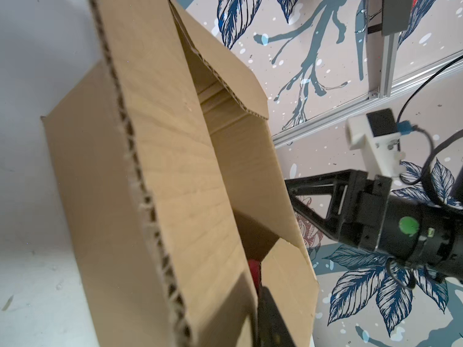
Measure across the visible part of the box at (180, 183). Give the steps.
True size ~ 19.9 cm
Edge pixels: (65, 214), (276, 158)
Apparent size = sqrt((276 - 65)**2 + (214 - 158)**2) = 218 px
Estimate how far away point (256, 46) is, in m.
0.53
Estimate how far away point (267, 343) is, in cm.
6.8
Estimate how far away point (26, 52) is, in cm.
19.2
